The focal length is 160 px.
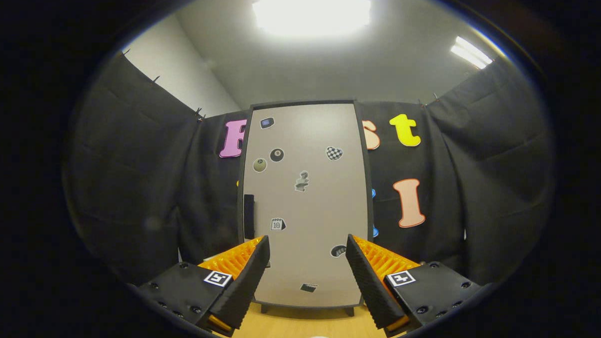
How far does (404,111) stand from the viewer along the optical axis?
0.842 m

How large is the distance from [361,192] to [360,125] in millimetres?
232

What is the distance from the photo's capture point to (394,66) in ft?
4.819

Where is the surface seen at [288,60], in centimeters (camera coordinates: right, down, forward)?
(-18.5, -163.7, 170.6)

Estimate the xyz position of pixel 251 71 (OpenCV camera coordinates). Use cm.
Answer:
(-72.9, -159.9, 187.0)

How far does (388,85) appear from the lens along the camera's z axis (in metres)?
1.832

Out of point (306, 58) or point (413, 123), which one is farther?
point (306, 58)

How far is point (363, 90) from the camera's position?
6.694 feet

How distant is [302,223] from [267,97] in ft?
8.224

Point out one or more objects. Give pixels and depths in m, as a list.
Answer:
- dark handle (248, 216): 0.426 m
- closed shoe cabinet door (308, 201): 0.429 m

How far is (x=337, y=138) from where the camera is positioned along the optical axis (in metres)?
0.460

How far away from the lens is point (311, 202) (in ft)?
1.401

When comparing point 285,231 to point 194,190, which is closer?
point 285,231

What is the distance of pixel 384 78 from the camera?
1728mm

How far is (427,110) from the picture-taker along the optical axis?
2.501 feet

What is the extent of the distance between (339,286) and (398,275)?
0.438 metres

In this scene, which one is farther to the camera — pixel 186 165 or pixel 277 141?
pixel 186 165

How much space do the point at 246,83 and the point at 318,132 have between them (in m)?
2.299
